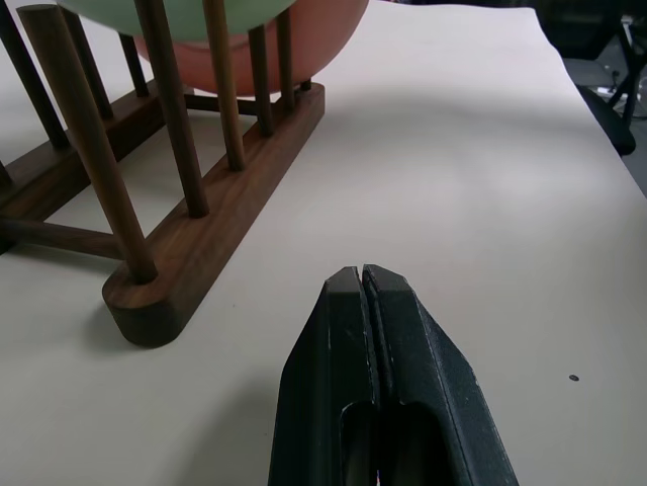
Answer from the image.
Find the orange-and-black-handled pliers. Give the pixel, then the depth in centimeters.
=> I'd need a view that shows the orange-and-black-handled pliers, and this one doesn't.
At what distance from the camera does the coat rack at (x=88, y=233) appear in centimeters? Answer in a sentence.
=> I can't spot any coat rack.
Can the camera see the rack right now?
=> yes
